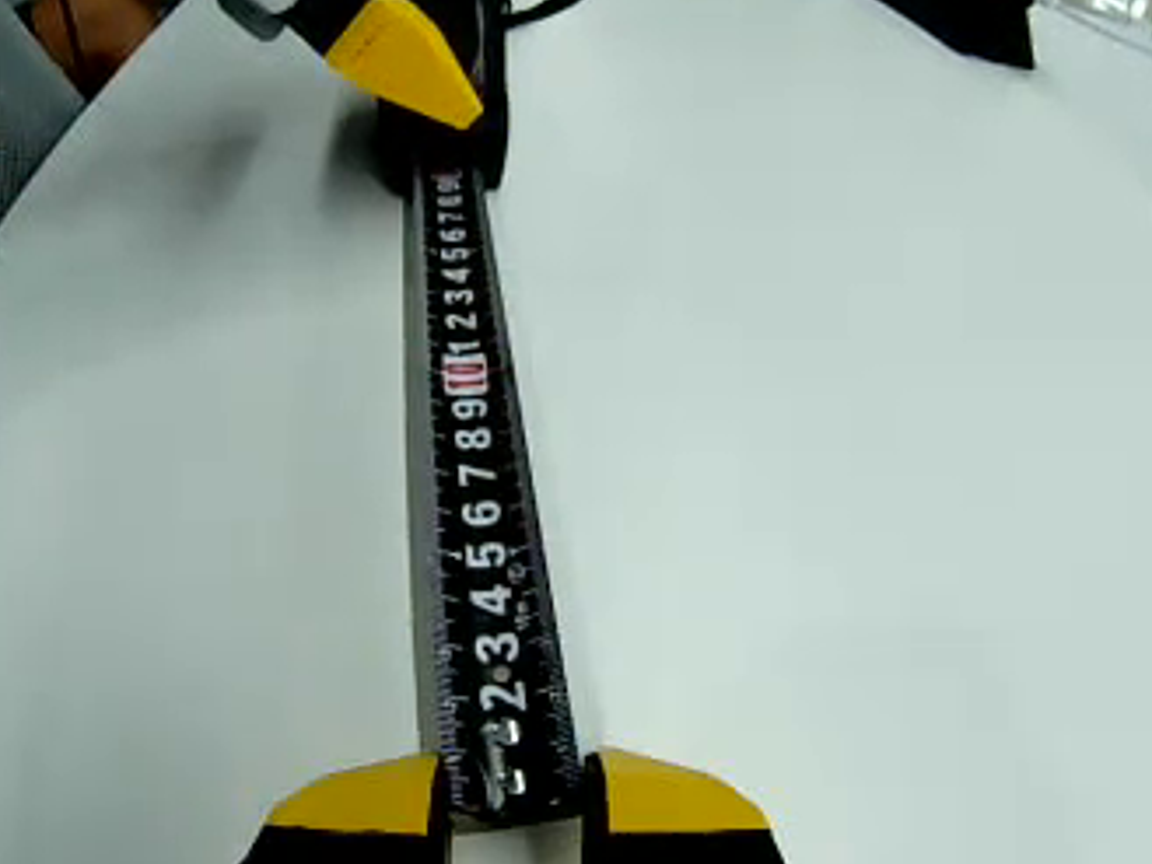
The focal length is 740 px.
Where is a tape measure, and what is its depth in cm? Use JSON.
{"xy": [498, 708], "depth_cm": 11.6}
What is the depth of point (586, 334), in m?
0.205
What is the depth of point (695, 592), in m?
0.152
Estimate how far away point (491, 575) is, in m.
0.136
